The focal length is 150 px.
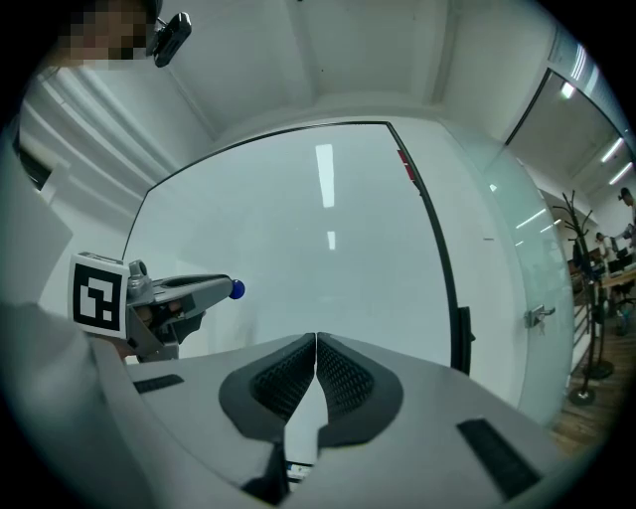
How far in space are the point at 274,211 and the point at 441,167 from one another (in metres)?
0.44

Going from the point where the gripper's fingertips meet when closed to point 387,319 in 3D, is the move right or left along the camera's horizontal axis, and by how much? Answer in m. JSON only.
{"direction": "right", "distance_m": 0.117}

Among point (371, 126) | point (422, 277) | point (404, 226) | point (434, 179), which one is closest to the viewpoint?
point (422, 277)

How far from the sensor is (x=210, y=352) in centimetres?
23.5

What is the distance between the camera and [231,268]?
28.4 cm

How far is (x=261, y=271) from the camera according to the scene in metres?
0.27

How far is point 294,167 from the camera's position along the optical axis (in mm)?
350

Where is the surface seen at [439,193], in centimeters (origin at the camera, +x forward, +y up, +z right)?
(27.4, 14.4, 27.6)

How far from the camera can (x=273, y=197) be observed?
32.6 centimetres

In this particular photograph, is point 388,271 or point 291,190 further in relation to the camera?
point 291,190

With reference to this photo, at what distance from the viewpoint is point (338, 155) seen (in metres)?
0.34

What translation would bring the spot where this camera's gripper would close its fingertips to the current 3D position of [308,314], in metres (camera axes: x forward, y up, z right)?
(0.133, -0.043, -0.010)

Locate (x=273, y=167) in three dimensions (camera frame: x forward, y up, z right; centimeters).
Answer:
(36.2, 23.9, -12.1)

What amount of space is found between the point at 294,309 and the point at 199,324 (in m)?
0.15

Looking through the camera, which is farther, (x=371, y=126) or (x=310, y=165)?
(x=371, y=126)

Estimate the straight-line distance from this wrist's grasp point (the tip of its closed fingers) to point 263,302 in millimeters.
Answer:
176

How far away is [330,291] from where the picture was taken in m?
0.25

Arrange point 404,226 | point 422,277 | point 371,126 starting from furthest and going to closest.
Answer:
1. point 371,126
2. point 404,226
3. point 422,277

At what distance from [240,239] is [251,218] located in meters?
0.05

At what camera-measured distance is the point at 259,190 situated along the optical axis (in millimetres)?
341

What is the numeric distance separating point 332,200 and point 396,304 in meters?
0.23

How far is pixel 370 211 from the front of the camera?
0.929ft

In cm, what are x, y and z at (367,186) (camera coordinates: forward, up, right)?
(30.3, 15.3, 10.6)

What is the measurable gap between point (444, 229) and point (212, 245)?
0.51 m

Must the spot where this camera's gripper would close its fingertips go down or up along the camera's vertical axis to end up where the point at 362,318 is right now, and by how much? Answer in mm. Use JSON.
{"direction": "down", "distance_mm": 47}

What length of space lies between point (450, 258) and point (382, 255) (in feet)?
0.46

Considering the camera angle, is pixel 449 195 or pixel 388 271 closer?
pixel 388 271
